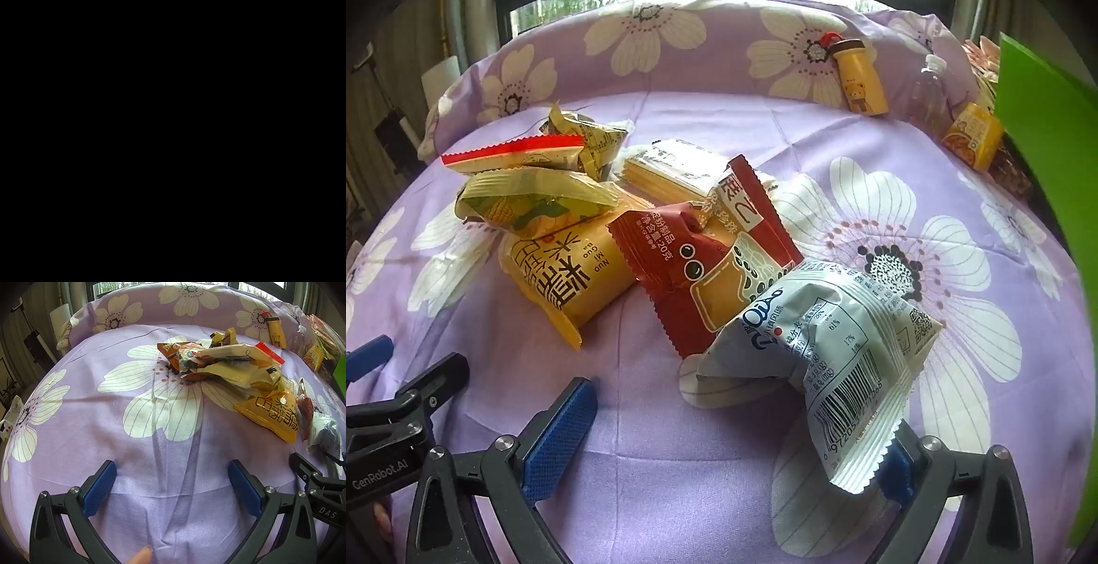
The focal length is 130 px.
The picture puts the lilac sheet seen at [86, 434] at a depth of 119 millimeters.
The orange packet seen at [272, 414] is at a depth of 108 millimeters.
Comparing the spot at pixel [162, 388] with the spot at pixel [263, 442], the object at greater depth is the spot at pixel [162, 388].
Measured from the camera, the farther of the spot at pixel [151, 368] and the spot at pixel [278, 447] is the spot at pixel [151, 368].
The depth of the spot at pixel [136, 335] is 274 millimeters.
The distance between the lens and the spot at pixel [69, 434] is 117 millimeters.
